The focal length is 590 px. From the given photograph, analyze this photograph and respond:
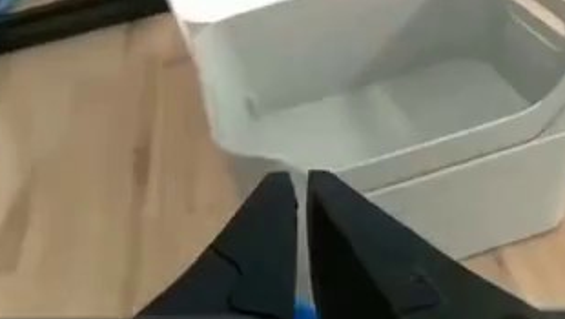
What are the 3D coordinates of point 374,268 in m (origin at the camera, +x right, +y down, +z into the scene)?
(0.010, 0.012, 0.071)

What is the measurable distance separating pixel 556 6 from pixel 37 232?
37.6 centimetres

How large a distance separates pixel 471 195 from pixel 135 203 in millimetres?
244

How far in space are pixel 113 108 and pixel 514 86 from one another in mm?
344

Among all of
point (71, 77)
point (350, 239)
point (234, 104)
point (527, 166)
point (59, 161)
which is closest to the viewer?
point (350, 239)

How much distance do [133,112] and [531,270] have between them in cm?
34.6

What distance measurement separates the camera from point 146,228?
42.0cm

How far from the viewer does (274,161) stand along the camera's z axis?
267mm

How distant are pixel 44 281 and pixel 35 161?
0.465 feet

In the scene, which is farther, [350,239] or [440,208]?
[440,208]

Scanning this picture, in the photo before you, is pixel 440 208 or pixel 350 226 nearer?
pixel 350 226

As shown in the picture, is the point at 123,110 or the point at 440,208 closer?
the point at 440,208

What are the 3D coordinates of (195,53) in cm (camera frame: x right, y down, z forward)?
(-5.3, -6.5, 35.5)

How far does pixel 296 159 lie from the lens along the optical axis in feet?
1.299

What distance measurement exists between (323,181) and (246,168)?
0.175m

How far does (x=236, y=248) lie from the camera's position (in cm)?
7.5

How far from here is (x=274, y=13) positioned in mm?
365

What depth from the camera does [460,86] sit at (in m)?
0.407

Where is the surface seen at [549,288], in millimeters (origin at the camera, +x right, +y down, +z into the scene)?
(141, 68, 331)

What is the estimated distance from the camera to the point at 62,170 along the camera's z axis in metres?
0.486

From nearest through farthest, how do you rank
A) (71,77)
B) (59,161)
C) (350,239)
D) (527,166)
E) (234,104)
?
(350,239) < (527,166) < (234,104) < (59,161) < (71,77)

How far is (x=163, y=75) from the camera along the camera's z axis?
0.565 metres

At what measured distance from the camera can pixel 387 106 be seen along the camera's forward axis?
415mm
